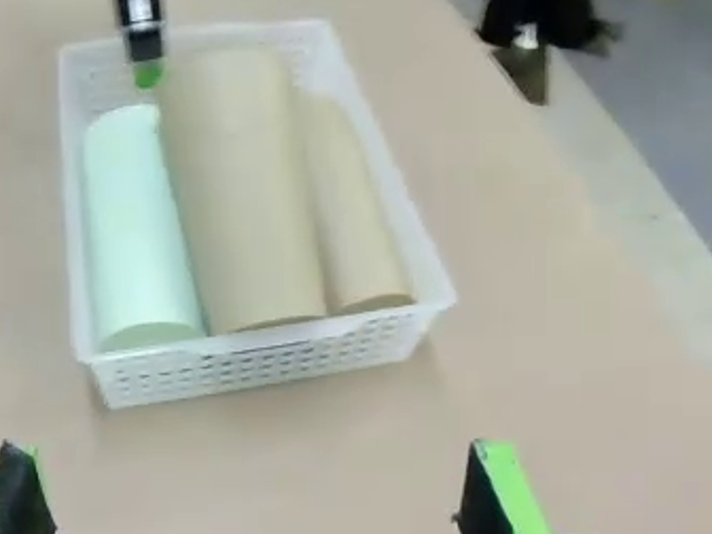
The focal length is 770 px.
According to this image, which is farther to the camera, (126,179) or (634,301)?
(634,301)

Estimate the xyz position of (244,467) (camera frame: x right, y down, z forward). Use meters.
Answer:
(-0.062, 0.116, 0.431)

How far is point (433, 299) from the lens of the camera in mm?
455

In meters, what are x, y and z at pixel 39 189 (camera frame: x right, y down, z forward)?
(-0.237, -0.058, 0.544)

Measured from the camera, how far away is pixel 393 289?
440mm

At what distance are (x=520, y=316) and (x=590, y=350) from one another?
55 mm

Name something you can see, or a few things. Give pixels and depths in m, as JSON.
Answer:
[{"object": "mint cup", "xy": [138, 225], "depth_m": 0.433}]

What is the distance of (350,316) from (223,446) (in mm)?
108

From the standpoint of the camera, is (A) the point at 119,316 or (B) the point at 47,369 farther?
(B) the point at 47,369

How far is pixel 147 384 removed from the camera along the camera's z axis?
1.392 feet

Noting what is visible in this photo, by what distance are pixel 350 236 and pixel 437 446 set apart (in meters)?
0.137

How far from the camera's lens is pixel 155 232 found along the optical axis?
0.434 m

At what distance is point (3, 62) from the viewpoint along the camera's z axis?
63.7 cm

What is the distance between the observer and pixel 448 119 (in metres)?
0.656

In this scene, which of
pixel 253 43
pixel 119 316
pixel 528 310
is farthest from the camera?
pixel 253 43

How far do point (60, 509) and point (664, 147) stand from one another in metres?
2.063

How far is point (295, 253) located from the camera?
16.12 inches

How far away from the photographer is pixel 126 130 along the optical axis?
0.465 metres
